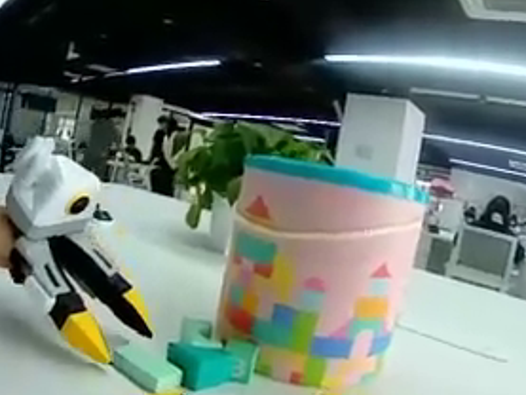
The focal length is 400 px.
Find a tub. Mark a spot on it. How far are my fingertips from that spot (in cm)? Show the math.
Where the fingertips would meet: pixel (268, 381), depth ≈ 12.8 cm
Tub: pixel (316, 278), depth ≈ 33.9 cm
Ahead = object depth − fingertip depth = 33.9 − 12.8 = 21.1 cm
Right of the fingertips ≈ 5.8 cm
Down from the fingertips ≈ -0.3 cm
Straight-line distance = √(ahead² + right² + down²) = √(21.1² + 5.8² + (-0.3)²) = 21.9 cm
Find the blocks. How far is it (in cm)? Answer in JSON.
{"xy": [190, 361], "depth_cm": 31.7}
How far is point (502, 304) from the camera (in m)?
0.821
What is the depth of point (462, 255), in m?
2.451
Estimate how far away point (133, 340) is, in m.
0.383
